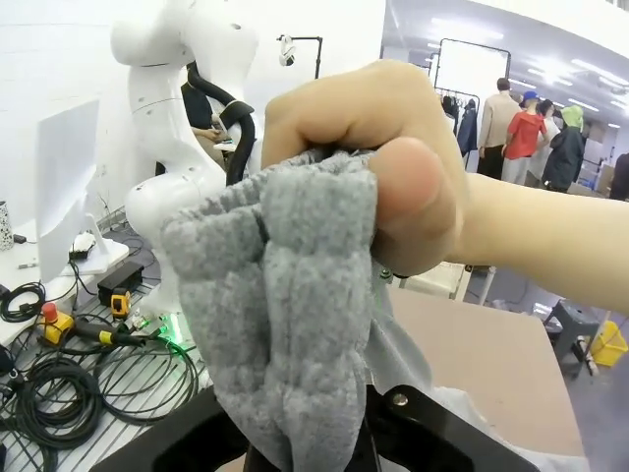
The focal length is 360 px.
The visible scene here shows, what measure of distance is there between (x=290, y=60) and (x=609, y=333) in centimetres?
297.1

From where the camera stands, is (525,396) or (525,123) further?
(525,123)

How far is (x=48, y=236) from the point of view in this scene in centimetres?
61.0

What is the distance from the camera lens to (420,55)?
5.615 m

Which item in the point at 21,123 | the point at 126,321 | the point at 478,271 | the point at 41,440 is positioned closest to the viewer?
the point at 41,440

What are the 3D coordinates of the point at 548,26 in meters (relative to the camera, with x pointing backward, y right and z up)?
(-2.815, 2.629, 2.469)

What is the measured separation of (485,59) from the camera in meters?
3.588

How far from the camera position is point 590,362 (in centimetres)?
177.1

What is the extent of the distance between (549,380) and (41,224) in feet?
3.526

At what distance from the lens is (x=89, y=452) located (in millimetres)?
469

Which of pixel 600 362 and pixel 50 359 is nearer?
pixel 50 359

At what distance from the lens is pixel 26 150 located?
5.375 feet

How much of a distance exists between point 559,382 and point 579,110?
3.650 metres

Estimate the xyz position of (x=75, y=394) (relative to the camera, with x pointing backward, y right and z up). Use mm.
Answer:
(-560, -484, -300)

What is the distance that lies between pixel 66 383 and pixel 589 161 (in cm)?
873.5

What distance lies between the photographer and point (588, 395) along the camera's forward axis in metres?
1.546

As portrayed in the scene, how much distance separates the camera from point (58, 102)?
1.814 meters

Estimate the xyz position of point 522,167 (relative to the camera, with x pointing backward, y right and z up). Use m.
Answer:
(-3.241, 2.178, 0.822)

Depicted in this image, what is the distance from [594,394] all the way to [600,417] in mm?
200

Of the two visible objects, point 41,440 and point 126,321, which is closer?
point 41,440

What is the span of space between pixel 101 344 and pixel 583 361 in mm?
2380

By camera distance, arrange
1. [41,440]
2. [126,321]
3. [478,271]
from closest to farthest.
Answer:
[41,440], [126,321], [478,271]

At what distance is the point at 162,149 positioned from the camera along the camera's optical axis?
60.8 cm
